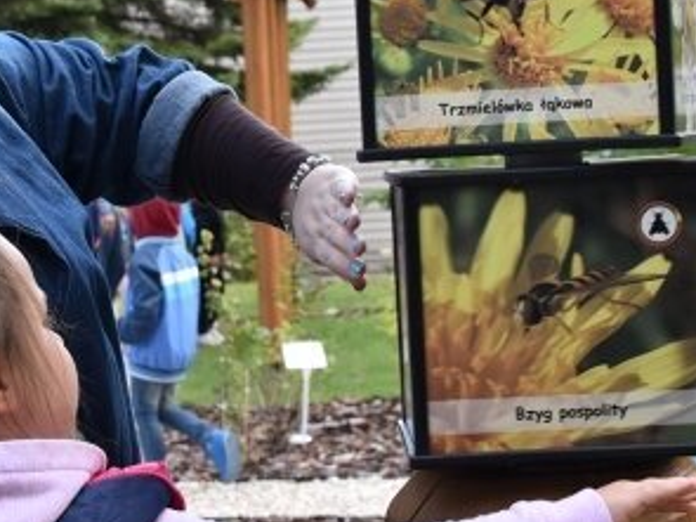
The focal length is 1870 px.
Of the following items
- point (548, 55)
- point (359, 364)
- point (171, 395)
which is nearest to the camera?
point (548, 55)

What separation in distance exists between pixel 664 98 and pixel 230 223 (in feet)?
40.5

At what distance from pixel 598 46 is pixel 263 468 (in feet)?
23.0

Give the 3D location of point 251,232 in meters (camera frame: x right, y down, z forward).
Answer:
(-0.76, -0.22, 14.65)

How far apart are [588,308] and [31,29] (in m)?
21.6

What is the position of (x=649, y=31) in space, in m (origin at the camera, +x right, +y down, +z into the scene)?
(0.35, -0.27, 2.22)

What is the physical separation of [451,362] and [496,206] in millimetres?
195

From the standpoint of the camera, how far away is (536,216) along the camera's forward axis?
7.37 feet

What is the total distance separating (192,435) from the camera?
8.80 meters

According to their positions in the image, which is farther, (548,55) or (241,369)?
(241,369)

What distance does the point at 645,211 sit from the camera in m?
2.25

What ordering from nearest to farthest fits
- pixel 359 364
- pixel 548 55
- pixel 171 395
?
pixel 548 55 < pixel 171 395 < pixel 359 364

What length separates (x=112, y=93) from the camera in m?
2.59

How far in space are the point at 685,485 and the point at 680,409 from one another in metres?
0.20

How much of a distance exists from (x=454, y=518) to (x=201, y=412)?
848 centimetres

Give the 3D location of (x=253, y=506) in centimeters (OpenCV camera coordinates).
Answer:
(-41, 106, 808)

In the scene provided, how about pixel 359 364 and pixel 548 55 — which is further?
pixel 359 364

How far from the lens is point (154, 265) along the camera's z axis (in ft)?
27.9

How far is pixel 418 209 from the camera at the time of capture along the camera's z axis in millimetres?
2272

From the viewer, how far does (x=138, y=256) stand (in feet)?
28.0

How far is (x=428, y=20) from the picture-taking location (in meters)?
2.24

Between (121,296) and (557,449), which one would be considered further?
(121,296)

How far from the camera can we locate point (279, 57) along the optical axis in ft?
43.2
